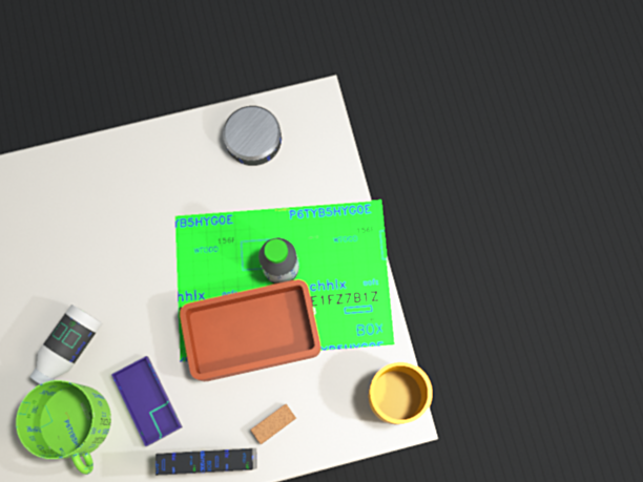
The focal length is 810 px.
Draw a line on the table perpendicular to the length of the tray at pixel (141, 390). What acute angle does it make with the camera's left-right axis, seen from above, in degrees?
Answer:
approximately 24°
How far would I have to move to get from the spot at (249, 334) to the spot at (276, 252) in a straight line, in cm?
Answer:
approximately 14.6 centimeters
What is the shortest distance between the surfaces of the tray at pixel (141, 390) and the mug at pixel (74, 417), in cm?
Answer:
approximately 2.3 centimeters
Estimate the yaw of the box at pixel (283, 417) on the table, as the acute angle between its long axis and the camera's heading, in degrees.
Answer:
approximately 58°
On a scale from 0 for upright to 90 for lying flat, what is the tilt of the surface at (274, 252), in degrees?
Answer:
approximately 90°
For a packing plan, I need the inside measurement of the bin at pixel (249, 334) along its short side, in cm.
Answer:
approximately 9.1 centimeters
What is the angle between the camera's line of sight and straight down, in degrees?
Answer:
approximately 14°
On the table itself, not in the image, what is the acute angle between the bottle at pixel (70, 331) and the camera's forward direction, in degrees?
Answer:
approximately 36°
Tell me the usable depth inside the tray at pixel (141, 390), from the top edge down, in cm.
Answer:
approximately 1.2 centimeters
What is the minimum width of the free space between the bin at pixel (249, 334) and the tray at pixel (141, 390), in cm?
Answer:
approximately 4.7 centimeters
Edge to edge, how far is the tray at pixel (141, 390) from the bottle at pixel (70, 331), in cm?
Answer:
approximately 5.0 centimeters
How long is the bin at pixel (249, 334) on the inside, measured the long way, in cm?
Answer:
approximately 16.5 centimeters
